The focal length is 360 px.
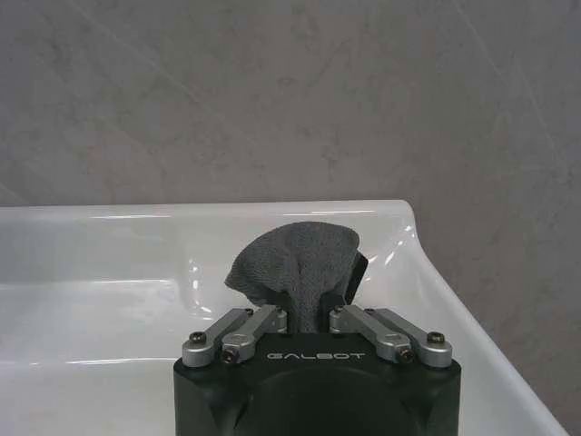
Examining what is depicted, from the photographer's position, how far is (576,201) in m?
0.38

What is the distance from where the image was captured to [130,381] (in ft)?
0.83

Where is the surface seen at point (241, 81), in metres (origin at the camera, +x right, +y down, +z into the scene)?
(-0.037, -0.115, 0.289)

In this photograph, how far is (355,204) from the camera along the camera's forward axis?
13.39 inches

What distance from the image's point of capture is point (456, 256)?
40.1 cm

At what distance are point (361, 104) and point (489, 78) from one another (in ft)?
0.39

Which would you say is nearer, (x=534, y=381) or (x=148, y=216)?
(x=148, y=216)

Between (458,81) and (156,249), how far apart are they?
1.016 feet

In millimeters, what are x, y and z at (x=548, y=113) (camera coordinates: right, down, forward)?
(250, -103, 332)

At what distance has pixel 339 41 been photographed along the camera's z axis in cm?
28.3

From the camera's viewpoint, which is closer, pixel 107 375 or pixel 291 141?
pixel 107 375

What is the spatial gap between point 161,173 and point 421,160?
24.6 centimetres

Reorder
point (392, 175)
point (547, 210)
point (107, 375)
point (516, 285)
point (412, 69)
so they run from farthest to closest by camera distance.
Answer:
1. point (516, 285)
2. point (547, 210)
3. point (392, 175)
4. point (412, 69)
5. point (107, 375)

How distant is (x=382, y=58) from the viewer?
29.3cm

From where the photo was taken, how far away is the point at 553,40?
0.987 feet

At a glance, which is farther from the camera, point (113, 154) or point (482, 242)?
point (482, 242)

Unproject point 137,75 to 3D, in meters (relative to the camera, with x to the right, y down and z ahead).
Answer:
(-0.119, -0.116, 0.279)

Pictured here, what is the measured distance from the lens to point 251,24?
271 millimetres

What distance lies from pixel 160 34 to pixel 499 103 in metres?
0.30

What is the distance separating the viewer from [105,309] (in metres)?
0.30

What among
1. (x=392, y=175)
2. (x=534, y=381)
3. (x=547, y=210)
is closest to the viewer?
(x=392, y=175)

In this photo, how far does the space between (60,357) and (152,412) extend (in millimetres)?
85

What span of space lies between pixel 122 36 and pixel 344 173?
21.6cm
